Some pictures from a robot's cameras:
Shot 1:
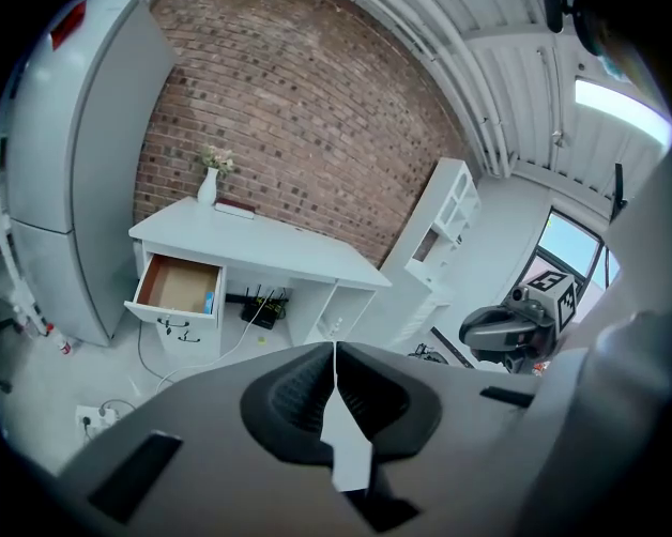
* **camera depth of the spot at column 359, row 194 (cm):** 134.2
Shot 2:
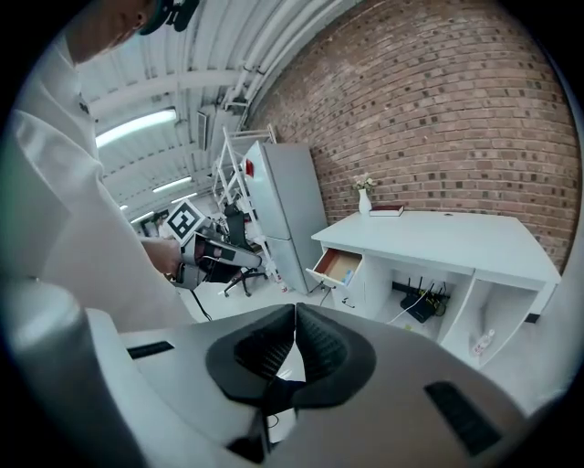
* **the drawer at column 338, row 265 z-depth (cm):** 97.6
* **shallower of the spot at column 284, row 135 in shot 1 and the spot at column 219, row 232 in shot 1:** spot at column 219, row 232 in shot 1
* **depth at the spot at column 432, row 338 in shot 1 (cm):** 229.6
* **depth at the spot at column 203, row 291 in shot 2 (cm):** 224.9
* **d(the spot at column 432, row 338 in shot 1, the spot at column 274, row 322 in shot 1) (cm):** 241.3
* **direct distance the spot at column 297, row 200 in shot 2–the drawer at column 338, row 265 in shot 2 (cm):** 72.6
